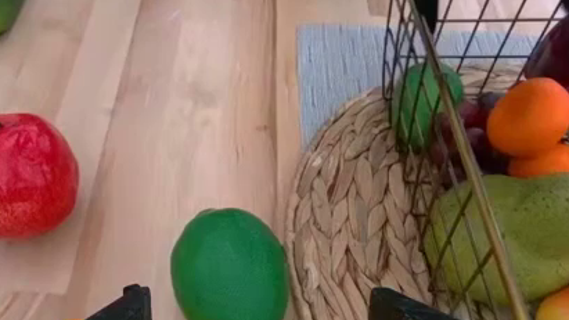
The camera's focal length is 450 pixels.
Measured against the cucumber at (2, 10) and the red fruit at (11, 160), the gripper tips sit closer to the red fruit.
